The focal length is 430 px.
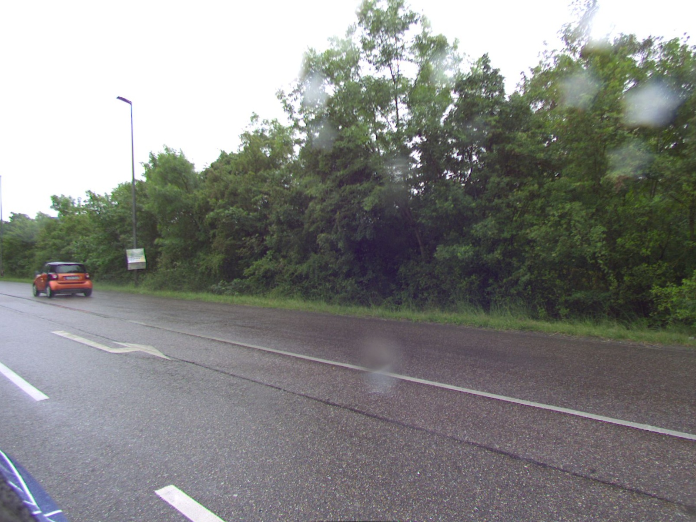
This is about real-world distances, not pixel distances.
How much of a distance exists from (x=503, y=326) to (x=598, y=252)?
273 centimetres

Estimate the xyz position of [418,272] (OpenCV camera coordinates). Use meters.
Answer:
(2.14, 0.32, 12.99)

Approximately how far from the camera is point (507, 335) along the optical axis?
354 inches

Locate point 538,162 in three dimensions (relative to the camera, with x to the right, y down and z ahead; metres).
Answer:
(5.48, -2.74, 12.31)

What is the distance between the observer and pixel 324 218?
15015 mm

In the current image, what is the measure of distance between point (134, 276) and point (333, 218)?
14440 millimetres

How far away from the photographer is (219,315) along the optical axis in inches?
494

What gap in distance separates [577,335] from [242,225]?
14.9m

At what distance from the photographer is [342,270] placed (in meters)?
14.8

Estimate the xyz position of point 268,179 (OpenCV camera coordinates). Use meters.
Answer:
(-3.31, -3.33, 18.23)

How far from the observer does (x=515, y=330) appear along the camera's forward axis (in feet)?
28.8

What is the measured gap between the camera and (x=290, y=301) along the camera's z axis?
15.1m

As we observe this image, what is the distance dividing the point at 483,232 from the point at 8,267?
4843cm

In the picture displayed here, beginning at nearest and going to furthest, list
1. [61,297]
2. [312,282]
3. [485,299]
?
1. [485,299]
2. [312,282]
3. [61,297]

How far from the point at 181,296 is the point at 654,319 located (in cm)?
1684

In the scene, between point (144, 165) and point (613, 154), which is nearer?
point (613, 154)

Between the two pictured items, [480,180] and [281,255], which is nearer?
[480,180]

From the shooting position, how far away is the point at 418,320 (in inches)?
411

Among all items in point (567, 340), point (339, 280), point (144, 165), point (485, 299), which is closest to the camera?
point (567, 340)

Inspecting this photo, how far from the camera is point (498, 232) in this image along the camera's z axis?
33.2ft

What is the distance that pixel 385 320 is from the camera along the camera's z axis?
1089 cm

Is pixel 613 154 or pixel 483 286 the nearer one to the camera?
pixel 613 154

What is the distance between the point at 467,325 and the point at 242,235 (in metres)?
12.2
